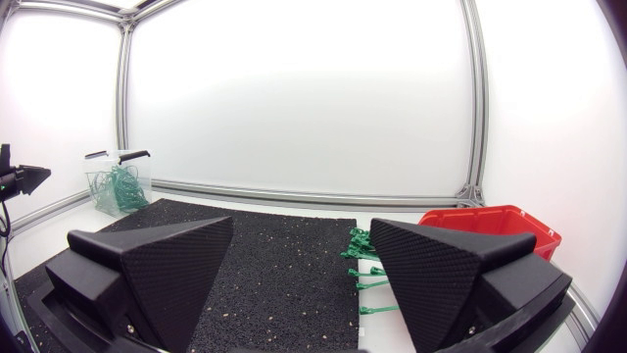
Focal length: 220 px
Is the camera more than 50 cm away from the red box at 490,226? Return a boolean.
false

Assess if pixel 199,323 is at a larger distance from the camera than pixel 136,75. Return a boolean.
false

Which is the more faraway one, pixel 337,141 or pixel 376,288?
pixel 337,141

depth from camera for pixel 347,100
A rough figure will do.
58 cm

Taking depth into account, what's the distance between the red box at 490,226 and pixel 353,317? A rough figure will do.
26 cm

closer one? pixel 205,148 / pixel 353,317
pixel 353,317

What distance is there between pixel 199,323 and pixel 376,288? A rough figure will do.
26 cm

